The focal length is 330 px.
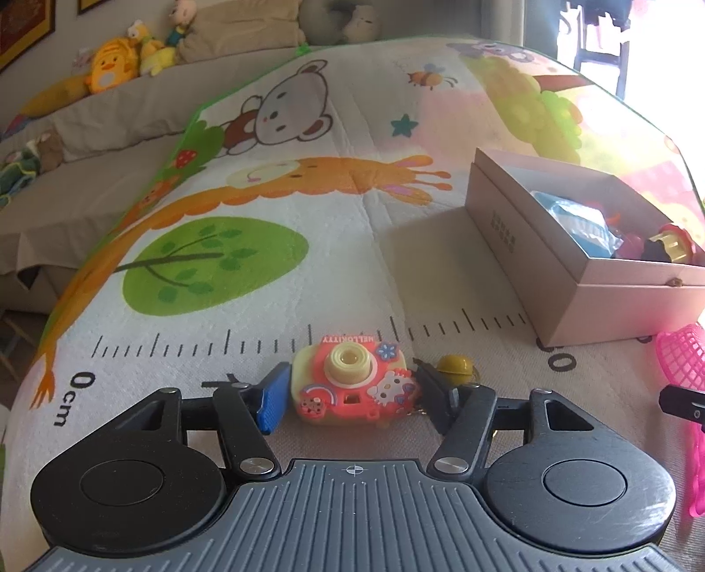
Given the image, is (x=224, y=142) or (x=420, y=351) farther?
(x=224, y=142)

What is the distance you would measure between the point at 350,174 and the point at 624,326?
34.6 cm

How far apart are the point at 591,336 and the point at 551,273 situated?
5.5 centimetres

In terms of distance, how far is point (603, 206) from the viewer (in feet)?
1.02

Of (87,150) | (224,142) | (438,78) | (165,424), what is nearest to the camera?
(165,424)

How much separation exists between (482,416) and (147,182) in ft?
2.59

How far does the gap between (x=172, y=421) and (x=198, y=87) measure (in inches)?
49.14

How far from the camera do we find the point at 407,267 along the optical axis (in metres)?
0.25

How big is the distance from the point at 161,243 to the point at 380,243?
0.675ft

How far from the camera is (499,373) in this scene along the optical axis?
0.17 meters

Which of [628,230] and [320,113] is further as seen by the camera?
[320,113]

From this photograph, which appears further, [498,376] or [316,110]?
[316,110]

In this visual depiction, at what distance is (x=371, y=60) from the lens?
20.30 inches

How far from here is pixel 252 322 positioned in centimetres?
19.9

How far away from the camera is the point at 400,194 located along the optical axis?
0.34 metres

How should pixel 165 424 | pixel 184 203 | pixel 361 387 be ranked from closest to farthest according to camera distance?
1. pixel 165 424
2. pixel 361 387
3. pixel 184 203

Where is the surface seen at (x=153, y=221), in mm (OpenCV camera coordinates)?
(-229, -80, 324)

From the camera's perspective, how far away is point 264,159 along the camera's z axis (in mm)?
526

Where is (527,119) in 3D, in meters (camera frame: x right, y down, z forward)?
(0.275, -0.271, 0.416)

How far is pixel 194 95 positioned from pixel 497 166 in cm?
115.0

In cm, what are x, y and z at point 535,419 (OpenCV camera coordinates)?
(4.8, 3.4, 7.2)

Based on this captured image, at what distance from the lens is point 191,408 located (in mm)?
84

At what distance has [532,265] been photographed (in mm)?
195
